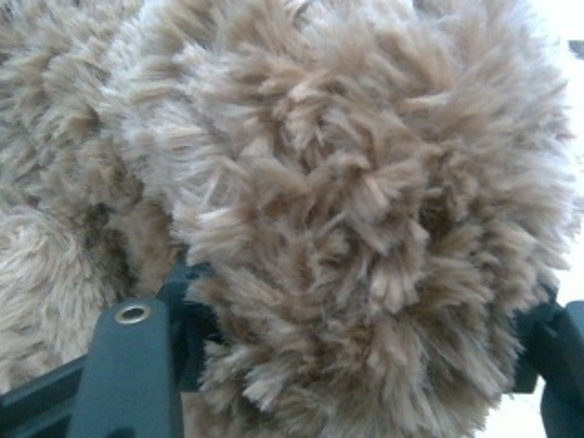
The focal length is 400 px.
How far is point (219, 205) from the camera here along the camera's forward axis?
0.075 meters

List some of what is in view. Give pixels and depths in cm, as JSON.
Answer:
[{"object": "bear", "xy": [333, 183], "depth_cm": 6.9}]

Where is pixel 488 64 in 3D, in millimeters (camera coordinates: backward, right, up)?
(-70, 35, 28)

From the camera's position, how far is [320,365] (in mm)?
70

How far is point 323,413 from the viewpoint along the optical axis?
70 mm

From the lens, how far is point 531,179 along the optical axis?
6.8 centimetres

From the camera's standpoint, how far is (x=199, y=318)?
79mm

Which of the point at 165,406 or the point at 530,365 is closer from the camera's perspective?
the point at 165,406

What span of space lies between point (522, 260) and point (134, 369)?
0.219 ft

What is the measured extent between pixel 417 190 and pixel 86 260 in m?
0.094

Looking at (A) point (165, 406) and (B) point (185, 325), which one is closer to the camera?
(A) point (165, 406)

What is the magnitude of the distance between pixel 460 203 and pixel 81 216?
0.104 m

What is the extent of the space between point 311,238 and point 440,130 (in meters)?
0.029

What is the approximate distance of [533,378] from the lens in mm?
75

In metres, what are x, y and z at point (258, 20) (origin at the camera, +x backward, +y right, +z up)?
(-0.076, -0.006, 0.038)

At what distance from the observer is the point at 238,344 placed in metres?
0.075

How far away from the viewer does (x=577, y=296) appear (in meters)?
0.148
